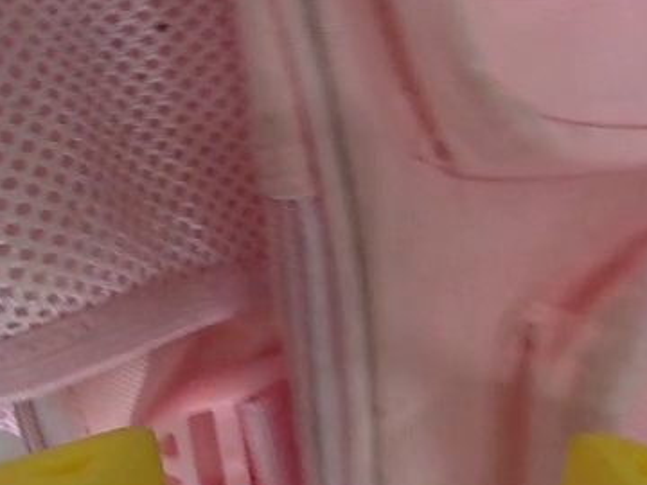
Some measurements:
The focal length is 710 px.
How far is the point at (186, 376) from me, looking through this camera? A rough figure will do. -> 13cm
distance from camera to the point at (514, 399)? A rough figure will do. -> 13cm
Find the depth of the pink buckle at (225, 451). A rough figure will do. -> 13cm
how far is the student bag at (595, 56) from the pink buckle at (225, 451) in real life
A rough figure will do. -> 10cm
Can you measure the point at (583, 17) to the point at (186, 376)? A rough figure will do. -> 10cm
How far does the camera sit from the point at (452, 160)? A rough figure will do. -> 11cm
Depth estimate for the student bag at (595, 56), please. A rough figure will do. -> 12cm
